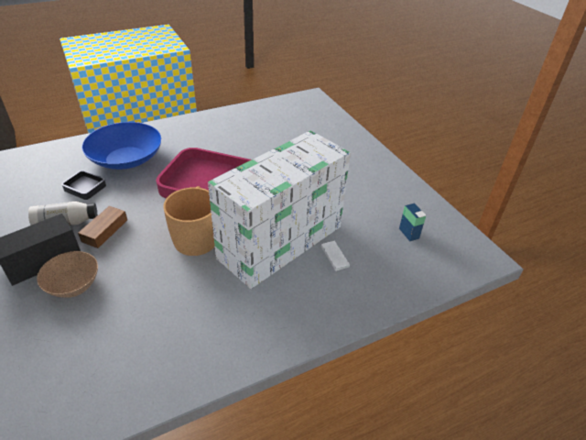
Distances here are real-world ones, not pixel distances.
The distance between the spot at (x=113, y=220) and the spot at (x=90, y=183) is 16.6 centimetres.
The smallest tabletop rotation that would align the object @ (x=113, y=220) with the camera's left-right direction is 67 degrees.
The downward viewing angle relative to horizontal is 42 degrees.
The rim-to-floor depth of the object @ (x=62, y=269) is 2.7 centimetres.
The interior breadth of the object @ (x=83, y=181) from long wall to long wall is 5.4 centimetres.
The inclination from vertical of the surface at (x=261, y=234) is 0 degrees.
